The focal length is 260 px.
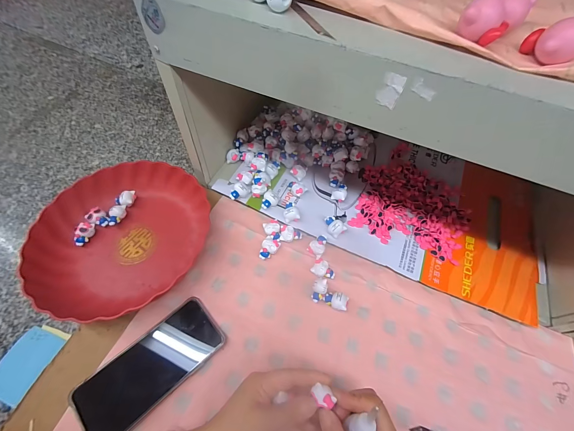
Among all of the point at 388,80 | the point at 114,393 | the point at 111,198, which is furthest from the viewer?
the point at 111,198

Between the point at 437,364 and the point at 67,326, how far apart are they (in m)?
0.486

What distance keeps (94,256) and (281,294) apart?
0.940 feet

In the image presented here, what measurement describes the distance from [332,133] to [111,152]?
0.421 meters

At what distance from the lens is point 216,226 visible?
420mm

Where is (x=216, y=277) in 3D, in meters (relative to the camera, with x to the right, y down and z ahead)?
(-0.104, 0.091, 0.382)

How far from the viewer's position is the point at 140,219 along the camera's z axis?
43.1 cm

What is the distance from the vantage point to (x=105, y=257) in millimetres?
390

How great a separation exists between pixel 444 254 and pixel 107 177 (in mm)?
550

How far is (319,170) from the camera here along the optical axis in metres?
0.483

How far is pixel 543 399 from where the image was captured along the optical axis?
0.328 m

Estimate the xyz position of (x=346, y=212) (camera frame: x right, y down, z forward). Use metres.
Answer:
(0.100, -0.004, 0.439)

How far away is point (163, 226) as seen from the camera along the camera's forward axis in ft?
1.379

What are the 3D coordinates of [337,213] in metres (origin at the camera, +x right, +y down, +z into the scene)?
(0.084, -0.003, 0.437)

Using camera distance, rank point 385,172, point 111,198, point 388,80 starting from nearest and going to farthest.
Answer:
point 388,80, point 111,198, point 385,172

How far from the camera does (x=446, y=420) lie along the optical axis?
30.9cm

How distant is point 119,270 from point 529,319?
22.91 inches

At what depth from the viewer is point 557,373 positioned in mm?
346

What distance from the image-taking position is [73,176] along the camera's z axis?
0.463m

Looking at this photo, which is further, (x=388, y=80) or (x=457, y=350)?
(x=457, y=350)

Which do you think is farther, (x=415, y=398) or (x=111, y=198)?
(x=111, y=198)

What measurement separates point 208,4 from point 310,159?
294 millimetres
